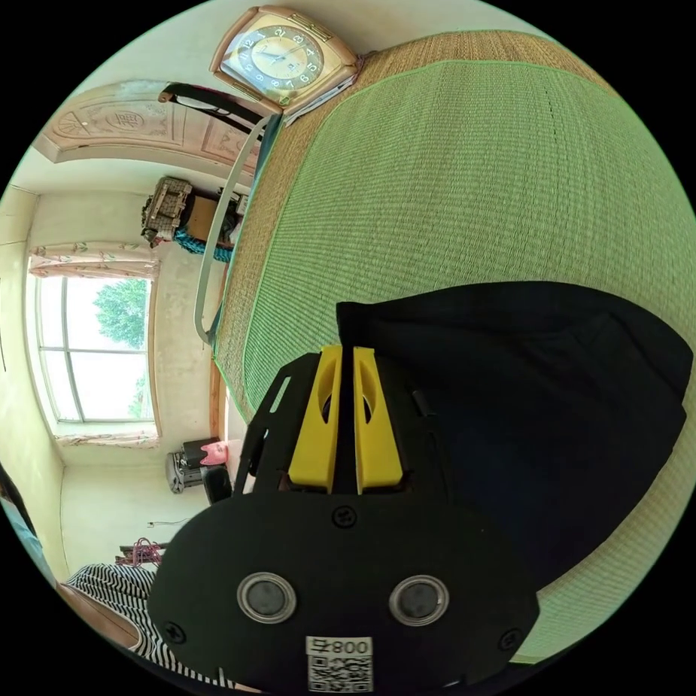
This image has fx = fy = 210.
Depth difference? the spot at pixel (198, 436) vs. the spot at pixel (491, 223). Answer in centimetres.
Answer: By about 285.9 centimeters.
Looking at this photo, what's the depth of the spot at pixel (340, 260)? Answer in centimetres.
Answer: 26.7 centimeters.
From the camera's point of view, is the spot at pixel (416, 217) or the spot at pixel (242, 209) farther away?
Answer: That would be the spot at pixel (242, 209).
